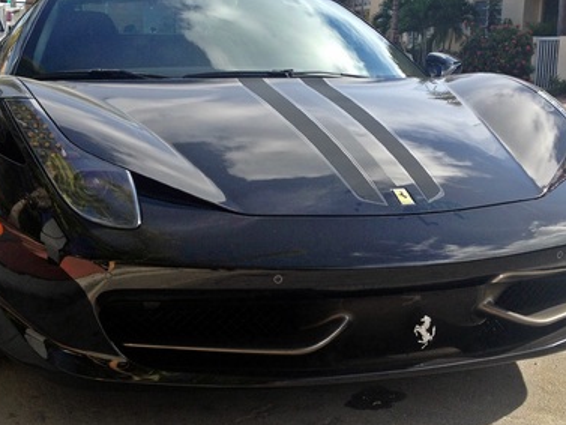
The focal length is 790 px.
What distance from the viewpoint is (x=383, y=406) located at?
7.89 ft

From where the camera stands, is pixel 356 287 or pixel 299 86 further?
pixel 299 86

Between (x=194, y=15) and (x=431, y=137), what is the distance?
1.34 m

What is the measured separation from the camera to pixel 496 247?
2.03 metres

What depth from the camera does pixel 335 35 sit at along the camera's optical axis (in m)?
3.55

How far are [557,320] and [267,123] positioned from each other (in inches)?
40.2

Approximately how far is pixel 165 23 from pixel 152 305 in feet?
5.58

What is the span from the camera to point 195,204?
2.01m

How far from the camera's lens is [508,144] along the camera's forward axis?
101 inches

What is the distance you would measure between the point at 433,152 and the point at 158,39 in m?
1.35

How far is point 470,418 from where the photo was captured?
2355 millimetres

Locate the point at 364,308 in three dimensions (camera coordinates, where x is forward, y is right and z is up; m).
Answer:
(1.94, 0.20, -0.23)

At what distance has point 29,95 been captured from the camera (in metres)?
2.42

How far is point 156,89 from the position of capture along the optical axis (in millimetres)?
2726

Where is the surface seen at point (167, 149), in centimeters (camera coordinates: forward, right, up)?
(222, -32, 18)

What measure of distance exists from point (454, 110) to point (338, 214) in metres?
0.97

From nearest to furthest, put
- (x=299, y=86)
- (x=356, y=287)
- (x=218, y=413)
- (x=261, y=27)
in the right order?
(x=356, y=287) < (x=218, y=413) < (x=299, y=86) < (x=261, y=27)

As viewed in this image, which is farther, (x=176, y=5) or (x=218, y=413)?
(x=176, y=5)

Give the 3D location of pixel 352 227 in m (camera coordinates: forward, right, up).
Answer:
(1.99, 0.17, -0.04)

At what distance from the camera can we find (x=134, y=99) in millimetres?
2569

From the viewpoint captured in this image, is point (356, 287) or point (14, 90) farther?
point (14, 90)

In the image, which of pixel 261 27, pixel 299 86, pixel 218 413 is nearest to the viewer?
pixel 218 413

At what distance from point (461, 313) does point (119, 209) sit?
2.96 ft
